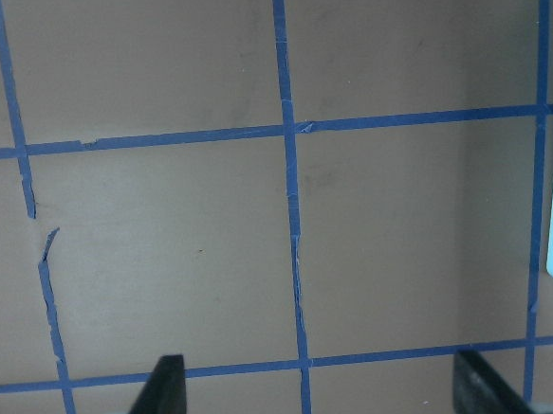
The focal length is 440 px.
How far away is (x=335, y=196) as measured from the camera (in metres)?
0.42

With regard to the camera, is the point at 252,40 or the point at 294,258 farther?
the point at 294,258

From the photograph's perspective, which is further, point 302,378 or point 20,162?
point 302,378

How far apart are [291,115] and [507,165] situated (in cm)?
21.4

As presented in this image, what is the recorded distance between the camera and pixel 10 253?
428 millimetres

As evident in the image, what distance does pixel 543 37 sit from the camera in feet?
1.27

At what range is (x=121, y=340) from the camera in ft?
1.48

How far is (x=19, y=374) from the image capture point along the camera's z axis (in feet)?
1.50

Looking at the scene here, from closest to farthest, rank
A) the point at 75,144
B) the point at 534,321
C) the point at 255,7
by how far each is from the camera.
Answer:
the point at 255,7 → the point at 75,144 → the point at 534,321

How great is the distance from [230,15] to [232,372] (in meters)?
0.35

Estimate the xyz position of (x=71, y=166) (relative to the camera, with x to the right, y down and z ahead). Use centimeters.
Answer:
(-19.0, -3.8, 41.0)

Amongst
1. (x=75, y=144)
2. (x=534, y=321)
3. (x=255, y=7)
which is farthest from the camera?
(x=534, y=321)

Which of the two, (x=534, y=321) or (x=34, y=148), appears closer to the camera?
(x=34, y=148)

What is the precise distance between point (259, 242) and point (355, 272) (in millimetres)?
101

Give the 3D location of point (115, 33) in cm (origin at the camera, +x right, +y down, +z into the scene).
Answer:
(-14.1, -15.2, 38.4)

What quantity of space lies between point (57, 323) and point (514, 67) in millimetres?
505

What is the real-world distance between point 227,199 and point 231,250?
0.05 metres

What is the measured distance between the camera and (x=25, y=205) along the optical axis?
41.8 cm

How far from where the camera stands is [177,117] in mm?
401

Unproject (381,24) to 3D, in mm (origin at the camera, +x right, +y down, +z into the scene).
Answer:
(94, -163, 385)

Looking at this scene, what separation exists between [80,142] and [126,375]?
0.24 m

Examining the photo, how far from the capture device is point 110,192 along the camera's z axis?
1.366 feet

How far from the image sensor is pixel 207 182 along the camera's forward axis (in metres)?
0.41
